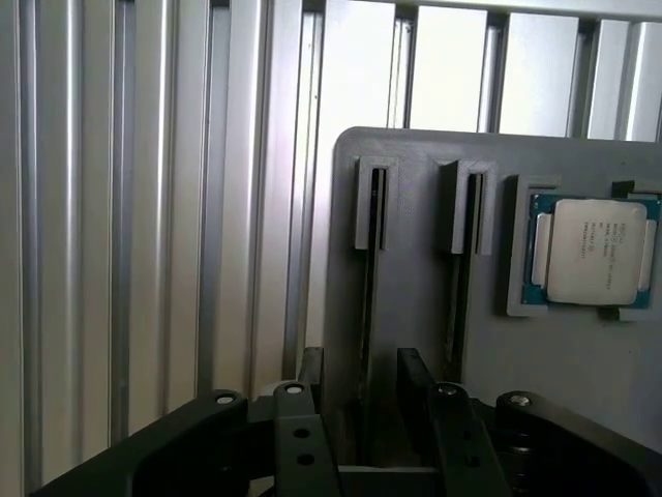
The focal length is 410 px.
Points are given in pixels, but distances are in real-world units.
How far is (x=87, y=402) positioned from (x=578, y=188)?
24.0 centimetres

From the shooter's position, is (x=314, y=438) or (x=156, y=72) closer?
(x=314, y=438)

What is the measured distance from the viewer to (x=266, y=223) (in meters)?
0.181

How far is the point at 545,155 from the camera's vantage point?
172 millimetres

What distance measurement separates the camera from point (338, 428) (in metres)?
0.184

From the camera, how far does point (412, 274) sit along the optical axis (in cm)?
17.6

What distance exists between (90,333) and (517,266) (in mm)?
189

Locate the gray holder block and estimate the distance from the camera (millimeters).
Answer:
(414, 167), 172 millimeters

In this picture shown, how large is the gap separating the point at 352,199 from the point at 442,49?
76 mm

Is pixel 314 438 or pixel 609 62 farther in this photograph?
pixel 609 62

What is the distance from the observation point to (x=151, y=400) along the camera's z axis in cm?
18.7

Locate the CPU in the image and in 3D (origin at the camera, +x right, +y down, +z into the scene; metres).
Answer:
(592,252), at (0.105, 0.000, 0.162)

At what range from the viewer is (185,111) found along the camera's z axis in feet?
0.581

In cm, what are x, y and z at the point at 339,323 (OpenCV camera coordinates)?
(0.4, 3.1, 18.1)

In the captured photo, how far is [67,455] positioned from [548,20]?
0.961 ft

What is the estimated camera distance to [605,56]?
0.176m

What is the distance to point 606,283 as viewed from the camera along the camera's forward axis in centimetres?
16.3

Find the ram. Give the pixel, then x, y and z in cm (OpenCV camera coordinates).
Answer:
(374, 260), at (1.7, 0.3, 15.9)

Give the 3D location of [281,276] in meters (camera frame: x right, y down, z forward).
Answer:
(-0.022, 0.011, 0.183)
